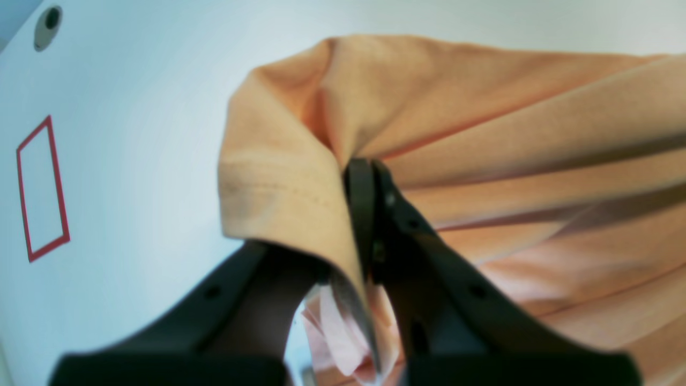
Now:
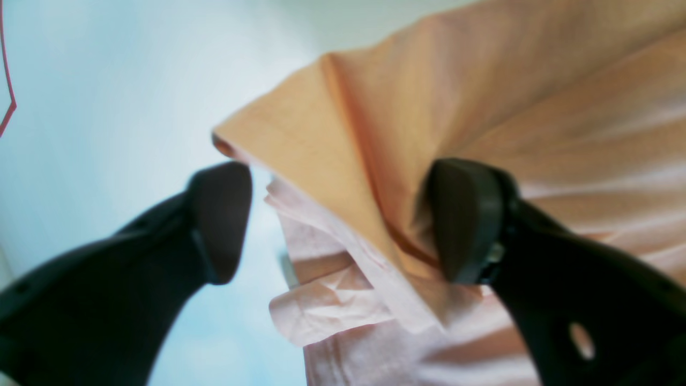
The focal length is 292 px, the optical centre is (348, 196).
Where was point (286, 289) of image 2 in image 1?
out of view
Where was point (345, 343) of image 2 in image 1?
out of view
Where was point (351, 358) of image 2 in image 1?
out of view
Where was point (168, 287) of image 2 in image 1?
on the gripper
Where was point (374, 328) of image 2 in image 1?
out of view
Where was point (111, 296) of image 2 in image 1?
on the gripper
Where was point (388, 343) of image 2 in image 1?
out of view
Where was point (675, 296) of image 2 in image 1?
on the gripper
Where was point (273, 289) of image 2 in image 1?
out of view
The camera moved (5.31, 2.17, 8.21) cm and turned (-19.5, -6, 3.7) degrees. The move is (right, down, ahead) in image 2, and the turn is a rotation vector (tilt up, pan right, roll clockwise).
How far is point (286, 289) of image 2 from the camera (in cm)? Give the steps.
Same point in image 1: out of view, so can't triangulate
Depth ≈ 18.5 cm
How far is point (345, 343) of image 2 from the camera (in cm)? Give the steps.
Same point in image 1: out of view, so can't triangulate
Depth ≈ 16.9 cm
